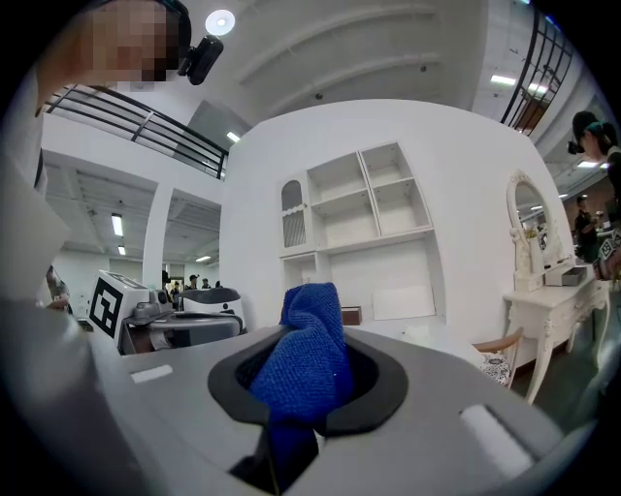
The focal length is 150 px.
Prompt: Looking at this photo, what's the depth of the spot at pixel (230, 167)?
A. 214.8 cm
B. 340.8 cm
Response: A

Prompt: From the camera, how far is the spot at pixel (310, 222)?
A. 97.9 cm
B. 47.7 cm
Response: A

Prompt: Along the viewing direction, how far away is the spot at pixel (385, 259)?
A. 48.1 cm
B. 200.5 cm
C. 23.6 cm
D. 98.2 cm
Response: D

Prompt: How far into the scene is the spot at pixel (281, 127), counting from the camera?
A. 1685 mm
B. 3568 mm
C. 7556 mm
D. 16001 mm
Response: A

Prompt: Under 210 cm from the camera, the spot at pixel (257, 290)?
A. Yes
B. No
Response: A

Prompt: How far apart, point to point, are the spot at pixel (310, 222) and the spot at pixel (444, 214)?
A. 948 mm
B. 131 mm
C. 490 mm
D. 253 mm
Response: A

